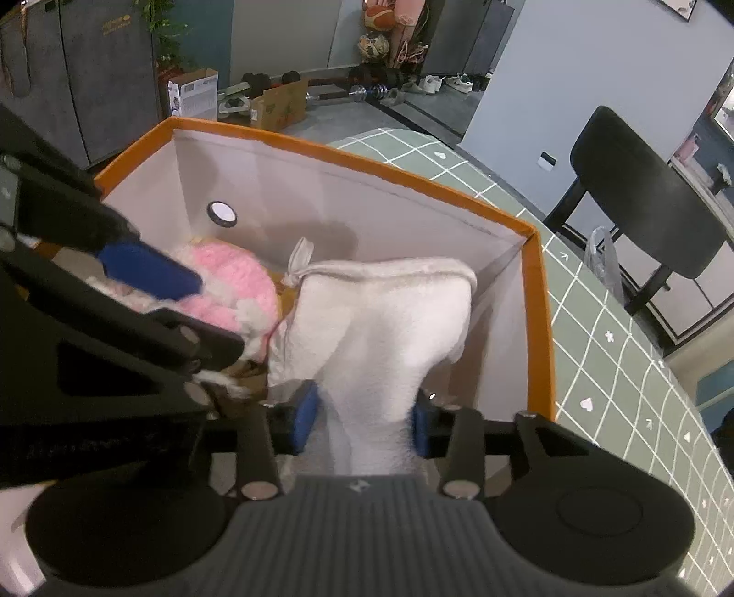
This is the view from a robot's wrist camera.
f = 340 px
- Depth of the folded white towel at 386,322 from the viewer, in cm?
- 14.3 centimeters.
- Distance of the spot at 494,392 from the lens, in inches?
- 6.0 inches.
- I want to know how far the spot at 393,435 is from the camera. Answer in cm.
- 11.1 centimeters.
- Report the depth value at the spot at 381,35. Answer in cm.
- 185.7 centimeters.
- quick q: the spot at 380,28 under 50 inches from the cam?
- No.
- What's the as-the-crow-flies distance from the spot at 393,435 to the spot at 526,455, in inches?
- 2.1 inches.
